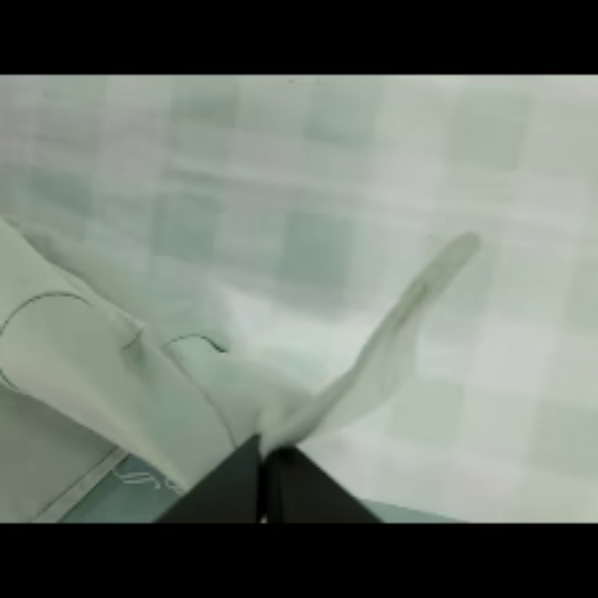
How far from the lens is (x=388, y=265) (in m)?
0.342

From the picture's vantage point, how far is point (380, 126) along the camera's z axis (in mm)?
334

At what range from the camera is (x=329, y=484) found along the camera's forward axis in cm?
15.2

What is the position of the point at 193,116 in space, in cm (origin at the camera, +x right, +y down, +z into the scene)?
(-3.8, -12.3, 34.8)

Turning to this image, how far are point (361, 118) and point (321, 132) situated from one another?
0.89 inches

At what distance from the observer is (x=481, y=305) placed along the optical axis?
0.337m

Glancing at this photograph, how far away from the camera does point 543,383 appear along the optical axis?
33.7 cm

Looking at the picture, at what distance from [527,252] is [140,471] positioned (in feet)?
0.842

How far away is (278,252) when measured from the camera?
0.349m

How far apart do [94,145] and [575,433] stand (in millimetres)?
317

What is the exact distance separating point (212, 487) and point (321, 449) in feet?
0.717

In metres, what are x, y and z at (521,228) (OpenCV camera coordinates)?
(0.141, -0.056, 0.330)

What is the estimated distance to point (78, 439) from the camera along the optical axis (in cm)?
36.9

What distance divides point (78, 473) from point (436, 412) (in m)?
0.215

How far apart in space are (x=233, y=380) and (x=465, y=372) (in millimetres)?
130

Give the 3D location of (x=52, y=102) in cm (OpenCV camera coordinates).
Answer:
(-12.1, -13.4, 35.9)

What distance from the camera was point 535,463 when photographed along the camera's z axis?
343 mm

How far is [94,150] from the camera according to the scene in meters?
0.358
